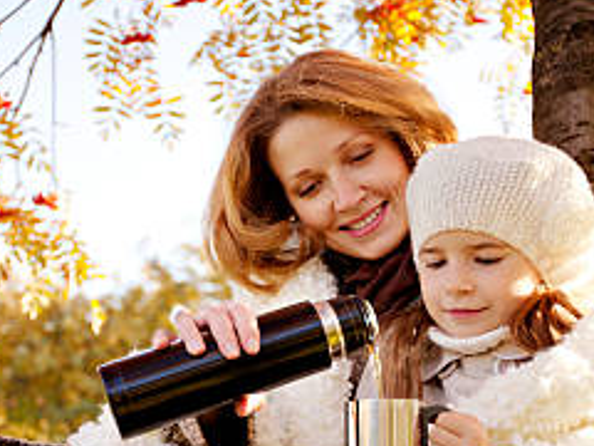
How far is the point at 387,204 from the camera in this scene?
2699 millimetres

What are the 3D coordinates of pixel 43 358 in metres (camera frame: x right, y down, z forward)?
(-3.38, 1.79, 14.78)

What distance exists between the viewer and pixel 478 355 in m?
2.34

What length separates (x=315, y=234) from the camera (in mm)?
2811

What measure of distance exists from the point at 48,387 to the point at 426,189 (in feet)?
44.2

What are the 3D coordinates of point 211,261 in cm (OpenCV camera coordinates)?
(-23, 11, 309)

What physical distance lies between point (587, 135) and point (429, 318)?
3.23 feet

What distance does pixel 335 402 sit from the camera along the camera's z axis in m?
2.41

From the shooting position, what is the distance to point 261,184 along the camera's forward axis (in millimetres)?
2952

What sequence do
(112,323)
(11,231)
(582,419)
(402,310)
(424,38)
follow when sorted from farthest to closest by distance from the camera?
1. (112,323)
2. (424,38)
3. (11,231)
4. (402,310)
5. (582,419)

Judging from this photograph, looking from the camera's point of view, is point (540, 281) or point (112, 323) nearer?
point (540, 281)

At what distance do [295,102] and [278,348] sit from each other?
0.91 m

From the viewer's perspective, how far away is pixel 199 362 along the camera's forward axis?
2.03 m

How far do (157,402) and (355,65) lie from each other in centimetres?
114

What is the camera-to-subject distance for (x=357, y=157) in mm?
2747

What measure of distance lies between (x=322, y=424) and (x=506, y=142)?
0.70m

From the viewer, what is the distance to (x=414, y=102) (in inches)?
110

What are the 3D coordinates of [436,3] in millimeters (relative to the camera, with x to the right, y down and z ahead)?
(626, -982, 5276)

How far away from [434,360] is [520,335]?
0.21 metres

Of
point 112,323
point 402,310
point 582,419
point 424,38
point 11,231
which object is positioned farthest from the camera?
point 112,323

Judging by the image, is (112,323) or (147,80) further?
(112,323)

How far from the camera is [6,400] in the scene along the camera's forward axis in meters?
15.2

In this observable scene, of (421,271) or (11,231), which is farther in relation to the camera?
(11,231)
